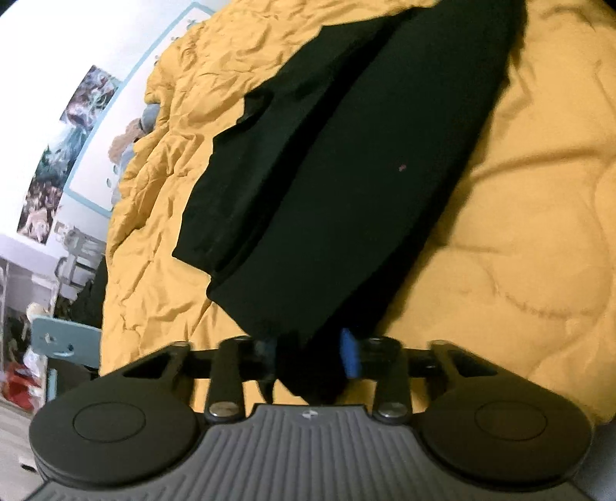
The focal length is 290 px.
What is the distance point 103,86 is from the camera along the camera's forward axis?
4.110 ft

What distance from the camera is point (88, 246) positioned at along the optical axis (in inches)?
58.34

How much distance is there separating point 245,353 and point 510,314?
0.119 m

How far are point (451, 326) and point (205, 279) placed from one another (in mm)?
313

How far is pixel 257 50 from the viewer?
0.612m

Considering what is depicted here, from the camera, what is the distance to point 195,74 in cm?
73.7

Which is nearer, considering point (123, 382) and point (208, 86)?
point (123, 382)

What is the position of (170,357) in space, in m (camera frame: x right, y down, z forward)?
(-0.047, 0.034, 0.085)

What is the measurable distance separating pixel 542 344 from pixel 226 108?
0.762m

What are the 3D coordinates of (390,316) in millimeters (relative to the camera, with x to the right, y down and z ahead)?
(49, 36, 165)

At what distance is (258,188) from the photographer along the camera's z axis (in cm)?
32.0

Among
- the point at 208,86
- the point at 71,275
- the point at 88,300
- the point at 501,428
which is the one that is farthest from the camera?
the point at 71,275

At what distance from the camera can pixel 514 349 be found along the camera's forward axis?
100 mm

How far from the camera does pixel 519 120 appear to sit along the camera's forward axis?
0.457ft

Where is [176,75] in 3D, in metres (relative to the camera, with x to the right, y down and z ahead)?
(-0.573, -0.784, 0.954)

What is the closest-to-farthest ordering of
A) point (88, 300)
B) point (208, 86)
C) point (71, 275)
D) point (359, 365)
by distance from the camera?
point (359, 365) → point (208, 86) → point (88, 300) → point (71, 275)

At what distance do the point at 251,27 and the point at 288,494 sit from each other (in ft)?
3.070

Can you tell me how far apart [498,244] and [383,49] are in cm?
32.4

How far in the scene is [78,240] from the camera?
4.522 feet

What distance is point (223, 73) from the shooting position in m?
0.640

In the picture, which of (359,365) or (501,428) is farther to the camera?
(359,365)

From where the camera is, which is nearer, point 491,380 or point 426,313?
point 491,380

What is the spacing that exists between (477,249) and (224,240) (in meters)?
0.278
